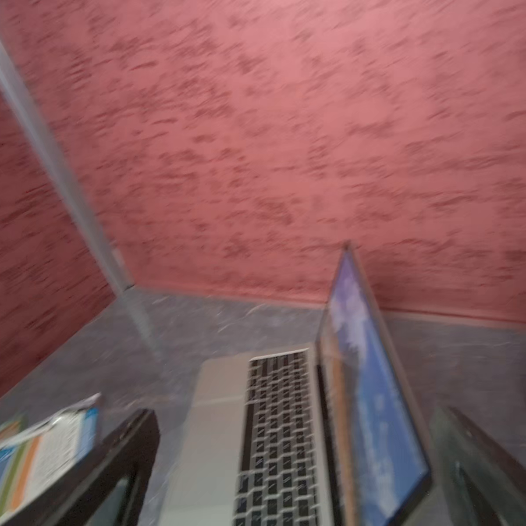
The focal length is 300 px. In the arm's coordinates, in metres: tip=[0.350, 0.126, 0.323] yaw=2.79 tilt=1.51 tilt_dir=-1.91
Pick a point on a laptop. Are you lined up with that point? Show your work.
Laptop: pixel (305, 446)
Where the gripper would land if lowered vertically: below the image
Offset right in the image ~ -0.046 m
Offset up in the image ~ 0.166 m
Image right, in the arm's axes = (cos(yaw), sin(yaw)) = (cos(2.79), sin(2.79)) = (-0.939, 0.344)
Image up, in the arm's axes = (-sin(yaw), cos(yaw)) = (-0.344, -0.939)
Move = offset right * image right + offset up * image up = -0.046 * (-0.939, 0.344) + 0.166 * (-0.344, -0.939) = (-0.014, -0.172) m
Goal = tip + move = (0.350, 0.126) + (-0.014, -0.172) = (0.336, -0.046) m
Length of the move = sqrt((-0.014)**2 + (-0.172)**2) = 0.173 m
Lined up (within 0.02 m)? 0.173 >= 0.02, so no
